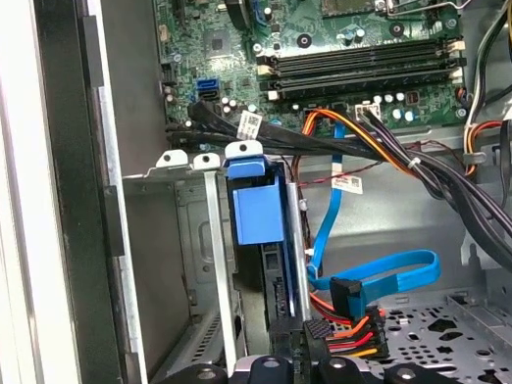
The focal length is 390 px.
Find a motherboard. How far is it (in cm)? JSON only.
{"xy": [278, 33], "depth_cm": 31.9}
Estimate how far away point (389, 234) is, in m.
0.337
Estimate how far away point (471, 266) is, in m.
0.332
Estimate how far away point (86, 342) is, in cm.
17.0
